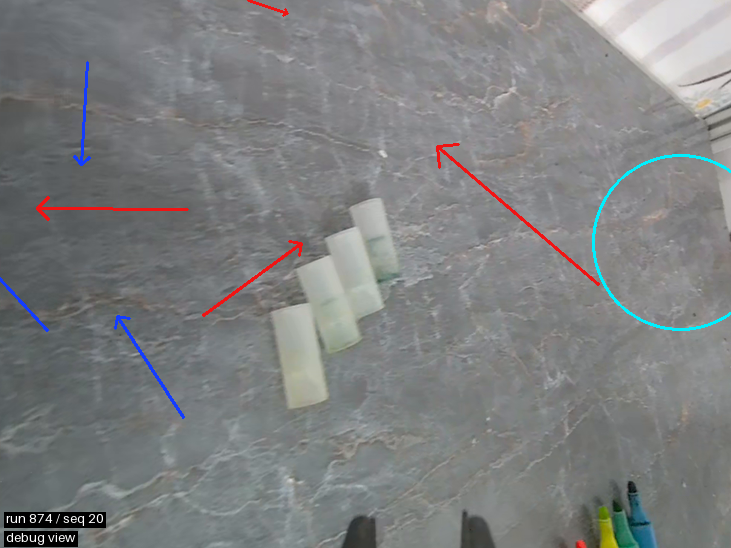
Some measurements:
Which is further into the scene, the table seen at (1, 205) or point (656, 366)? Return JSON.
{"answer": "point (656, 366)"}
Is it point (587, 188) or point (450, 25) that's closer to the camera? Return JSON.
{"answer": "point (450, 25)"}
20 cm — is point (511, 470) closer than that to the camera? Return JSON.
{"answer": false}
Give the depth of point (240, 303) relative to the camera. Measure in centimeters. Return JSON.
{"answer_cm": 19}
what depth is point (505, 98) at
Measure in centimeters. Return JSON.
{"answer_cm": 33}
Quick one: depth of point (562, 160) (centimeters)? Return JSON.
{"answer_cm": 37}
